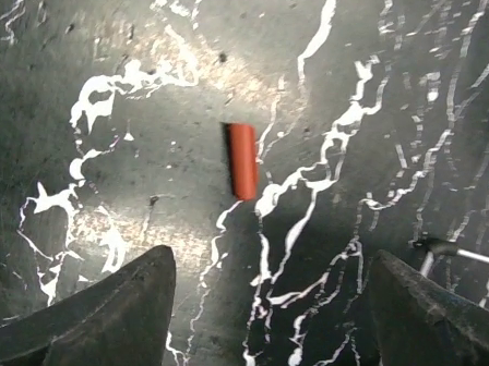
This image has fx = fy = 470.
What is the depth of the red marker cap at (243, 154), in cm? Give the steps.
Actual size ≈ 4.1 cm
Edge pixels: (241, 123), (246, 200)
Size in pixels = √((246 - 241)² + (200 - 123)²) = 77 px
Depth = focal length · actual size / size in pixels = 470 · 4.1 / 77 = 25.0 cm
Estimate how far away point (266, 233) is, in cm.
27.6
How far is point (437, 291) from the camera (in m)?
0.11
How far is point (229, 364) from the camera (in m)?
0.29
